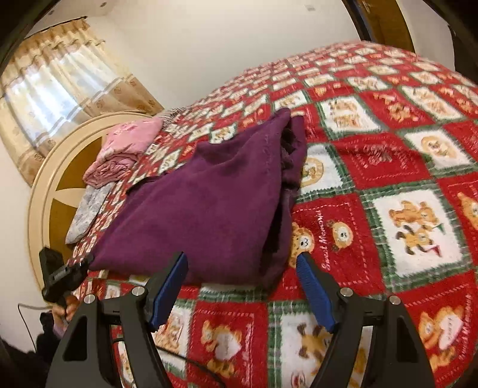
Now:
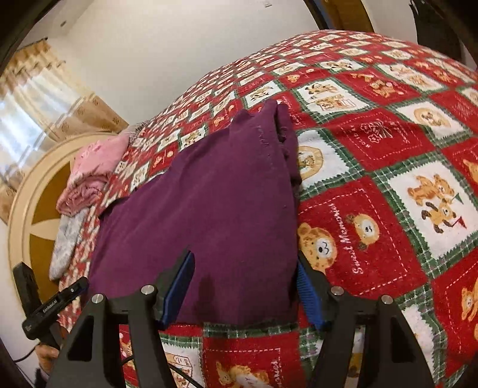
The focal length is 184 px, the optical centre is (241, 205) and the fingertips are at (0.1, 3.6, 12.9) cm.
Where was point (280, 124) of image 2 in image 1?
[294, 135]
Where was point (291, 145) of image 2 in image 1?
[298, 155]
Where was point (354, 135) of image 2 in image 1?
[356, 155]
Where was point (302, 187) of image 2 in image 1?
[300, 193]
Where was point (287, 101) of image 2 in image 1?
[309, 113]
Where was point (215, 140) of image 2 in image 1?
[233, 142]
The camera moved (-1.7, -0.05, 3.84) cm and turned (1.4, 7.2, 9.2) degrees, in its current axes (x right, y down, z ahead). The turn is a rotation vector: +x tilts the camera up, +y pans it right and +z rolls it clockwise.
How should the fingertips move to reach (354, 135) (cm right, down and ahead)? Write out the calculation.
In image 1: (356, 155)
Lens distortion: too large to triangulate
Depth by eye ≈ 14.9 cm
Right of the camera ≈ 11.4 cm
Down from the camera ≈ -7.0 cm
Offset = (right, down, depth) − fingertips = (11.4, -7.0, 14.9) − (0.1, 3.6, 12.9) = (11.3, -10.6, 2.0) cm
Between the fingers? no
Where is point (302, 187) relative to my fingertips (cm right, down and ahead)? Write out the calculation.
In image 1: (300, 193)
Lens distortion: small
With the camera's turn undone = (300, 193) rotated by (-1.4, -7.2, -9.2) degrees = (273, 191)
Shift in x = 273 − 302 = -29 px
Pixels from centre = 273 − 241 = 32 px
Depth = (focal length × move right − pixels from centre × move ahead) ÷ shift = (184 × (-1.7) − 32 × 3.84) ÷ (-29) = (-312.8 − 122.88) ÷ (-29) = -435.68 ÷ (-29) = 15.0 cm
Right of the camera ≈ 5.2 cm
Down from the camera ≈ -1.5 cm
Offset = (right, down, depth) − fingertips = (5.2, -1.5, 15.0) − (0.1, 3.6, 12.9) = (5.1, -5.1, 2.1) cm
Between the fingers? no
